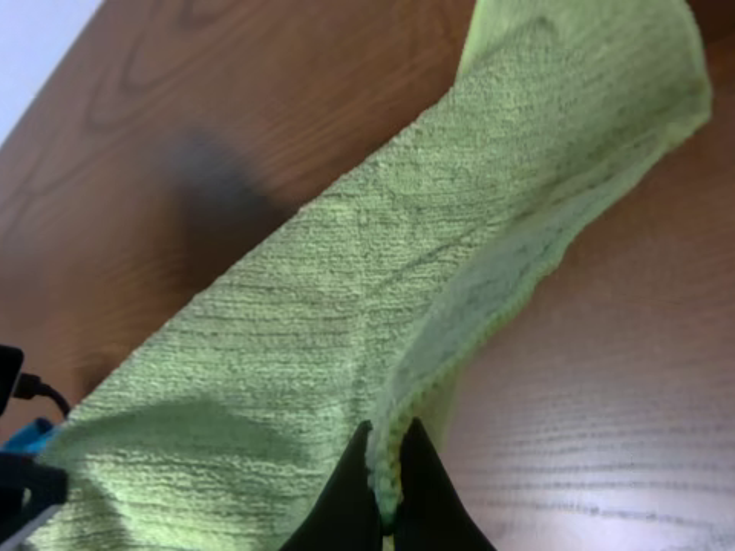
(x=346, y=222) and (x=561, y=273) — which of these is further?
(x=346, y=222)

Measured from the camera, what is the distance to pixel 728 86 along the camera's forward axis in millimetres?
195

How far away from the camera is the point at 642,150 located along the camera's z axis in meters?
0.20

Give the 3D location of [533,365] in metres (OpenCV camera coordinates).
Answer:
(0.085, 0.046, 0.251)

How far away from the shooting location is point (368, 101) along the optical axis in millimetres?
309

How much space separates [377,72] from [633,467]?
255mm

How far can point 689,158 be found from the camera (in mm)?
204

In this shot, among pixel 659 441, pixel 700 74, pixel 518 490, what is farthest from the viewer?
pixel 518 490

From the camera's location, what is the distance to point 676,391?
0.695 feet

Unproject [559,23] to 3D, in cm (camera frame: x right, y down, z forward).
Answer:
(8.7, -11.4, 21.9)

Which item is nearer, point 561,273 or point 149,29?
point 561,273

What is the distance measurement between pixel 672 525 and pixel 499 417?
8.9cm

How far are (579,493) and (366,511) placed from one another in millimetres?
221

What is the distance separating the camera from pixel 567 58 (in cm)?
21.6

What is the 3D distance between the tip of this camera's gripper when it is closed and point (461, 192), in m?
0.17

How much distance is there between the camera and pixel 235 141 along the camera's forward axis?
0.39 meters

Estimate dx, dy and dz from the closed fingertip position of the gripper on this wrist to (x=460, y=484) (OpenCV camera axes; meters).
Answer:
(0.050, 0.085, 0.187)

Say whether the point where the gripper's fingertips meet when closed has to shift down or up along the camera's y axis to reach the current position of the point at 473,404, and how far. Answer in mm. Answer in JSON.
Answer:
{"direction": "down", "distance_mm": 37}

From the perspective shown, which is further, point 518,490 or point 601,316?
point 518,490

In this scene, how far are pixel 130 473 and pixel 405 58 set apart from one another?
260 millimetres

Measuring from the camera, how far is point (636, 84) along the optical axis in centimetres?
20.1

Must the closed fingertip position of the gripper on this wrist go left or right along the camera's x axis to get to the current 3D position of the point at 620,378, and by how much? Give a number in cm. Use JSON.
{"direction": "right", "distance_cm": 11.5}

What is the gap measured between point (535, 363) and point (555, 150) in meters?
0.11

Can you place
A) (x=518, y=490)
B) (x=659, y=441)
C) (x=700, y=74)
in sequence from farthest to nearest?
(x=518, y=490) → (x=659, y=441) → (x=700, y=74)

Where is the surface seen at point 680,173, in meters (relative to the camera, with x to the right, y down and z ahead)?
(0.135, -0.044, 0.207)

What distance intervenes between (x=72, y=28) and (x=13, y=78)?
0.13 m

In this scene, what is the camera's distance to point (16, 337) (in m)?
0.71
